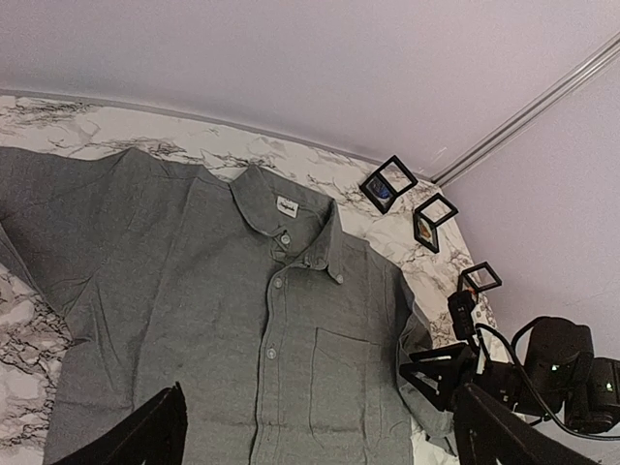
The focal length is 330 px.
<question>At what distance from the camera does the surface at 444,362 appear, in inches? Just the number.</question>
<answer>13.3</answer>
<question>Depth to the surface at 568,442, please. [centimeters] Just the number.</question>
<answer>51.9</answer>
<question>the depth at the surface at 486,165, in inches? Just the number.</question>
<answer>30.5</answer>
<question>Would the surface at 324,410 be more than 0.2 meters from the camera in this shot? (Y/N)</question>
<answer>Y</answer>
